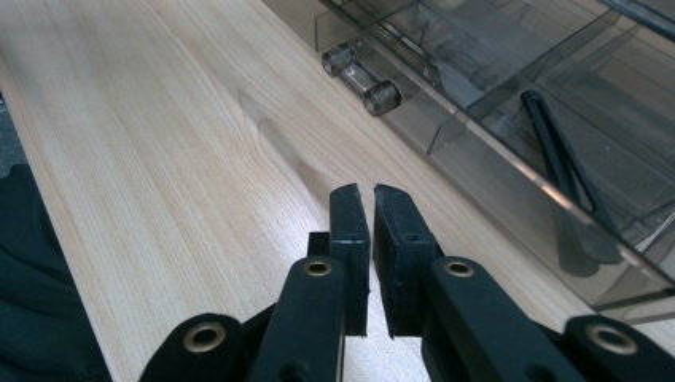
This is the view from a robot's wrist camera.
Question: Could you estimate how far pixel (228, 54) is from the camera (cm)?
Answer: 25.4 centimetres

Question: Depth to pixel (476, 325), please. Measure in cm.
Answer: 5.4 centimetres

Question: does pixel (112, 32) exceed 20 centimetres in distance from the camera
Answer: yes

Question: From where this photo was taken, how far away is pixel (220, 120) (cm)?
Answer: 22.3 centimetres

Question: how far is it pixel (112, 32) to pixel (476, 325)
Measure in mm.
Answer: 315 millimetres

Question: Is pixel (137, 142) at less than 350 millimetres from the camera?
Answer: yes

